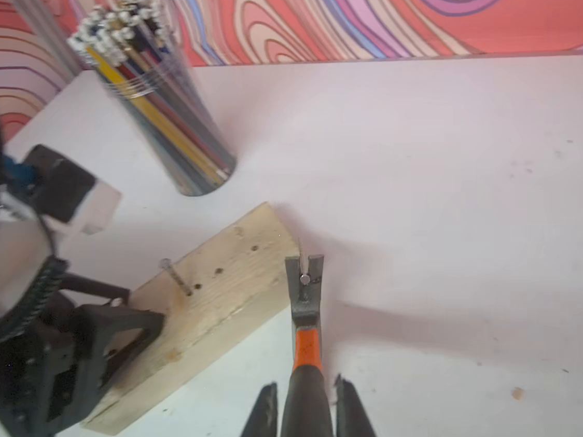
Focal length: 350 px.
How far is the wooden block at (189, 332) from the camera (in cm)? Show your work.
True span ~ 8.8 cm
Opposite edges: (151, 280), (212, 362)
Span in pixels = sqrt((212 - 151)**2 + (362 - 280)**2) = 102 px
Distance = focal length * true span / span in pixels = 350 * 8.8 / 102 = 30.2 cm
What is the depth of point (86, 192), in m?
0.207
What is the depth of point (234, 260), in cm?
30.8
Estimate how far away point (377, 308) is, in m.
0.294
